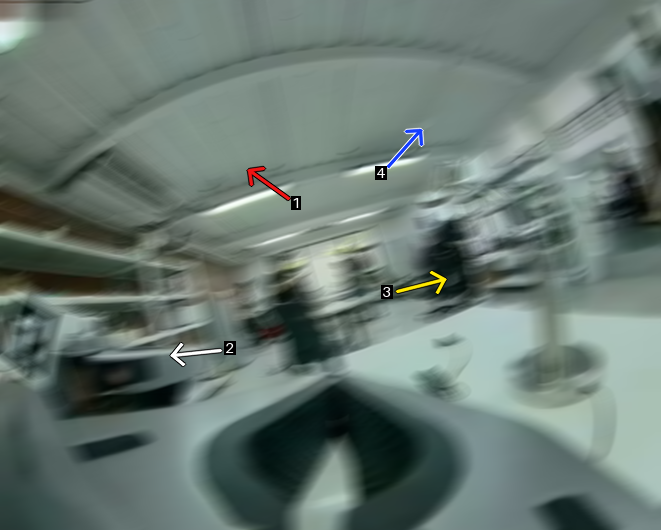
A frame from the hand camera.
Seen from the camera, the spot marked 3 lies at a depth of 2.78 metres.
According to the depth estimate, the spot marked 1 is 2.77 metres from the camera.
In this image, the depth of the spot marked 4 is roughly 2.50 metres.
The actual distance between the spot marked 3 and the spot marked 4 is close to 2.06 metres.
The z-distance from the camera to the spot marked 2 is 0.15 metres.
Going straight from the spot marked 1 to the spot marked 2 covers 3.13 metres.
